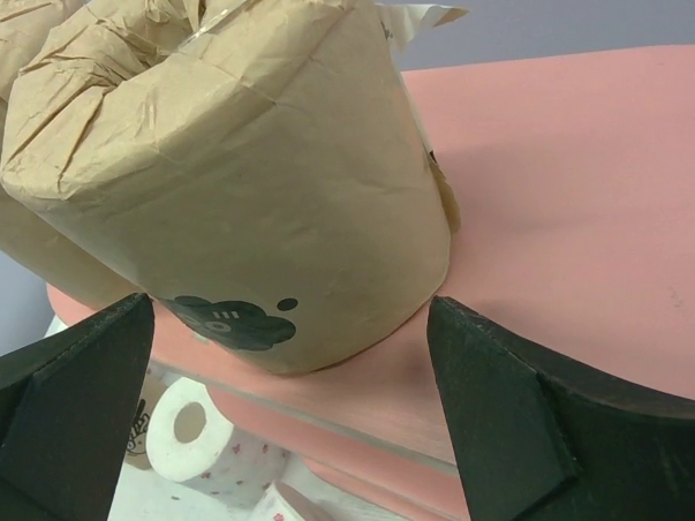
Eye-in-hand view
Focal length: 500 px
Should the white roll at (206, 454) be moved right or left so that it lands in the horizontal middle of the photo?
right

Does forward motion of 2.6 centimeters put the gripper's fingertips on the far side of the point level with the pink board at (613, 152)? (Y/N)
N

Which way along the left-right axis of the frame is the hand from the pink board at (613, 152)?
left

